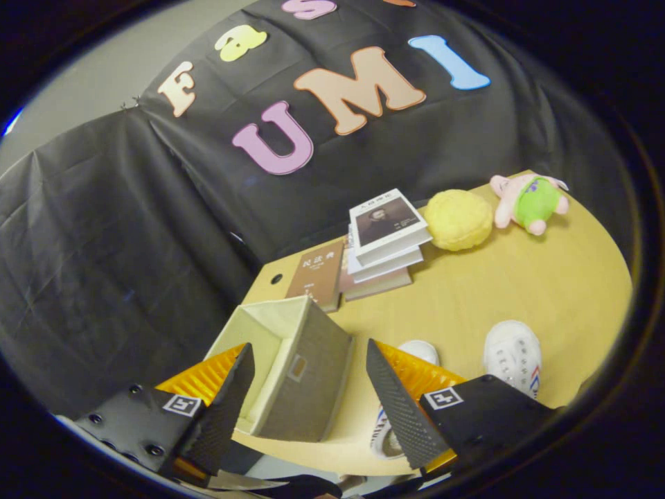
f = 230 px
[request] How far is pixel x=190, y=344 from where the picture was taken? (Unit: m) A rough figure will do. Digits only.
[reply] 0.71
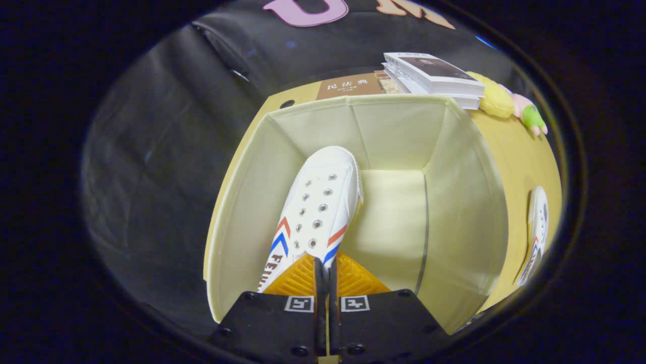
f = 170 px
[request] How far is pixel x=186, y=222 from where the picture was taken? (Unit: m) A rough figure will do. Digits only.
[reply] 0.45
